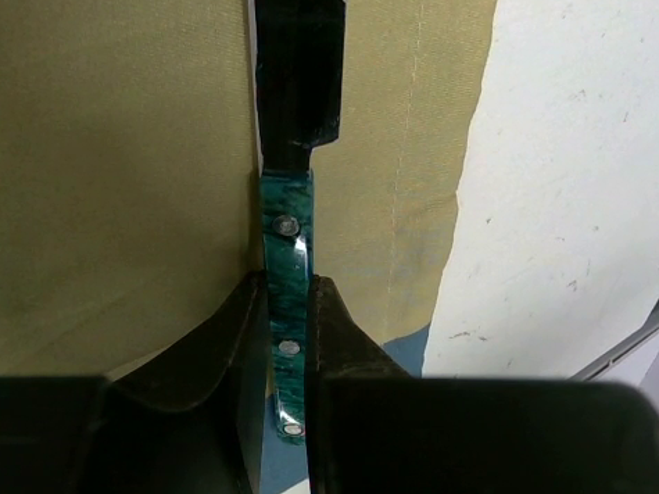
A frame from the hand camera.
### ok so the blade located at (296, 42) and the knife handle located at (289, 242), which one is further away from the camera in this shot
knife handle

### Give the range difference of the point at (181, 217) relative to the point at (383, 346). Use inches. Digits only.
-3

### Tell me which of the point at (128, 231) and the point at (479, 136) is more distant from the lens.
point at (479, 136)

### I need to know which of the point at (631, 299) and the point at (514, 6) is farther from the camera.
point at (631, 299)

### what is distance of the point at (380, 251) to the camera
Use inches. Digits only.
7

